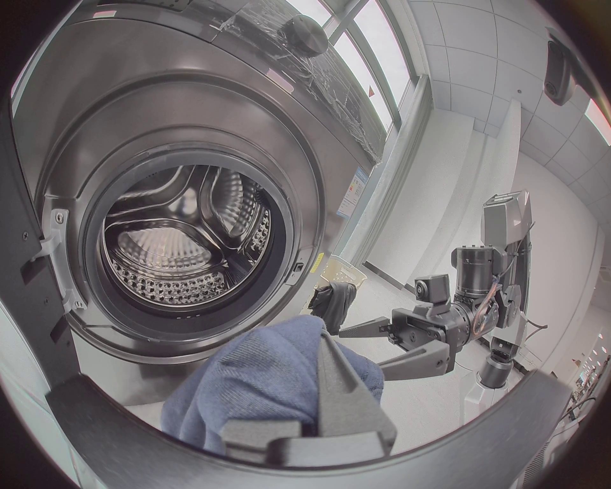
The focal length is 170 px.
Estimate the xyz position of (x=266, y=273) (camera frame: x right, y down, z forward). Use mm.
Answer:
(-82, 62, 349)

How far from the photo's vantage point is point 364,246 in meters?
1.959

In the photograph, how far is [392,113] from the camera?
53.53 inches

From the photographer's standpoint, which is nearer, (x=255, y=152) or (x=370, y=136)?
(x=255, y=152)

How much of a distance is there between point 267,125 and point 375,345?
3.839 ft

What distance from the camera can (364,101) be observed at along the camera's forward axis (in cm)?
23.2

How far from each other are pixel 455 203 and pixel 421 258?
0.846 m

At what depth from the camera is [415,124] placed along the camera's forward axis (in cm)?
143.8

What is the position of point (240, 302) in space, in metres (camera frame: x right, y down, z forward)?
(-0.140, 0.127, 0.339)

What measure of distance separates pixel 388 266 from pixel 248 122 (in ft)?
7.805

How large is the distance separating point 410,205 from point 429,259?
76.2 centimetres

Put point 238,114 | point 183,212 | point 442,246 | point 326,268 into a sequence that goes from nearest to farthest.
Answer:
point 238,114, point 183,212, point 326,268, point 442,246

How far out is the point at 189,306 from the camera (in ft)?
0.963

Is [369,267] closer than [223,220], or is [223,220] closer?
[223,220]

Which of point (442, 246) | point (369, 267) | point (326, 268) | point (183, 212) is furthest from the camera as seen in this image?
point (369, 267)

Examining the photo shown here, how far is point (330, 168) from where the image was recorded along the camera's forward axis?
267 mm

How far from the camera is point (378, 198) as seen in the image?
1.682 metres

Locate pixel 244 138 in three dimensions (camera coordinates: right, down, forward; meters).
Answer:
(-0.070, -0.122, 0.164)

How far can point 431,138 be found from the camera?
1582 millimetres

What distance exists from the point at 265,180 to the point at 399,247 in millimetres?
2263

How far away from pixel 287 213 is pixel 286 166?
7.4cm

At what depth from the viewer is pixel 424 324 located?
15.0 cm
